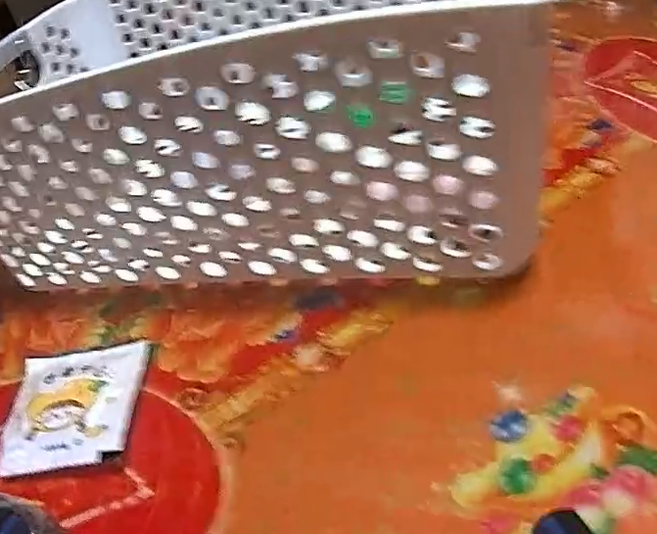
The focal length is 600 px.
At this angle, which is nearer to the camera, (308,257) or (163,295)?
(308,257)

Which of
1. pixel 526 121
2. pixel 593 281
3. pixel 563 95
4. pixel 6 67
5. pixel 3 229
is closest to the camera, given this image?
pixel 526 121

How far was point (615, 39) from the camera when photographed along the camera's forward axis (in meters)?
0.41

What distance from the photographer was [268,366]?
0.24 metres

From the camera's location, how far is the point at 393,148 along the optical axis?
19.3cm

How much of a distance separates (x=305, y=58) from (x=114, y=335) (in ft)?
0.56

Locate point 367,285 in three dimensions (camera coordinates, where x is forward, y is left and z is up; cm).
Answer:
(26.3, -1.7, -0.8)

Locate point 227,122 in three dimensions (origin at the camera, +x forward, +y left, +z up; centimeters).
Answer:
(19.3, 3.2, 4.8)

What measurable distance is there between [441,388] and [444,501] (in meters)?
0.05

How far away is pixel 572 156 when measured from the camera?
305 mm

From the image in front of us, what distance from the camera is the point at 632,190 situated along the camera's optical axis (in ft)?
0.90

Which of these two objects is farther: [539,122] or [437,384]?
[437,384]

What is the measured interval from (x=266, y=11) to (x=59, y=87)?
0.21 metres

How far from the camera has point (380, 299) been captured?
25.4 centimetres

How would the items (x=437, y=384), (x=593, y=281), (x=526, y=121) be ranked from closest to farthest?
1. (x=526, y=121)
2. (x=437, y=384)
3. (x=593, y=281)

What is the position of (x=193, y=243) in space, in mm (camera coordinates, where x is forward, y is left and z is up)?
(248, 56, 10)

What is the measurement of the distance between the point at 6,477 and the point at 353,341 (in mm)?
158

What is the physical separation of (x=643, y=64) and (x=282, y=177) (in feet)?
1.05

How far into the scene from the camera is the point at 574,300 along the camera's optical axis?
0.23 metres

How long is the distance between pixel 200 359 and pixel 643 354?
181 mm

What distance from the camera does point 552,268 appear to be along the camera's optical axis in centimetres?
24.6

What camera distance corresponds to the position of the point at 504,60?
165mm

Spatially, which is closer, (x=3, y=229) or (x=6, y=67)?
(x=3, y=229)
